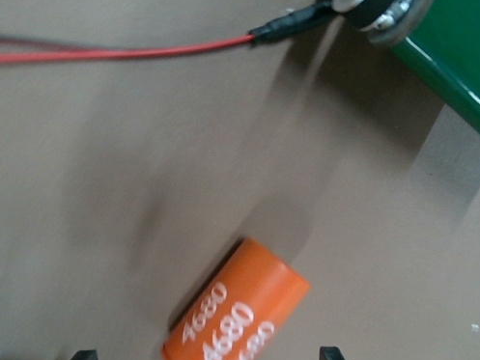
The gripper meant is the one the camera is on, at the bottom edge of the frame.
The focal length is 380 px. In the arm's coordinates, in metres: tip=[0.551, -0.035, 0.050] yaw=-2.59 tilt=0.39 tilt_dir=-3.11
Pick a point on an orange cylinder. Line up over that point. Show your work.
Orange cylinder: pixel (237, 332)
Spot straight below the gripper: (193, 318)
Offset right in the picture ~ 0.020 m
Offset up in the picture ~ -0.004 m
Picture right, in the arm's axes = (cos(yaw), sin(yaw)) = (cos(-2.59), sin(-2.59)) = (-0.852, -0.524)
Picture up, in the arm's axes = (-sin(yaw), cos(yaw)) = (0.524, -0.852)
Move = offset right * picture right + offset up * picture up = 0.020 * (-0.852, -0.524) + (-0.004) * (0.524, -0.852) = (-0.019, -0.007) m
Goal = tip + move = (0.551, -0.035) + (-0.019, -0.007) = (0.532, -0.042) m
Distance to move = sqrt((-0.019)**2 + (-0.007)**2) = 0.02025 m
Lined up before the move (within 0.02 m)? 0.02025 >= 0.02, so no
